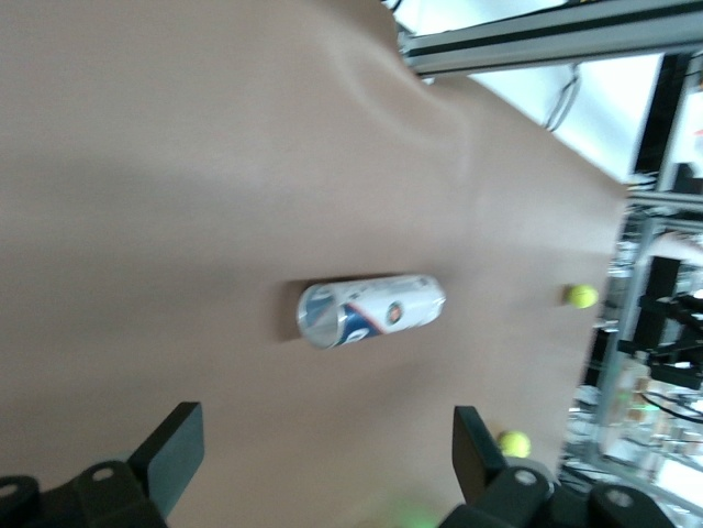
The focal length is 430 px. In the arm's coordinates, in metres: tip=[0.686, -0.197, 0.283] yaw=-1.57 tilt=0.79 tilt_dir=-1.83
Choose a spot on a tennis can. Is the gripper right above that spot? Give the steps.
Tennis can: pixel (371, 310)
Where the gripper would land: (109, 281)
Error right in the image ≈ 0.264 m
Error up in the image ≈ -0.086 m
Image right, in the arm's axes = (cos(yaw), sin(yaw)) = (cos(-1.57), sin(-1.57)) = (0.001, -1.000)
Image up, in the arm's axes = (-sin(yaw), cos(yaw)) = (1.000, 0.001)
Move = error right × image right + error up × image up = 0.264 × (0.001, -1.000) + (-0.086) × (1.000, 0.001) = (-0.086, -0.264) m
Goal = tip + move = (0.686, -0.197) + (-0.086, -0.264) = (0.600, -0.461) m
Length of the move = √((-0.086)² + (-0.264)²) = 0.278 m
Lined up (within 0.02 m)? 0.278 ≥ 0.02, so no
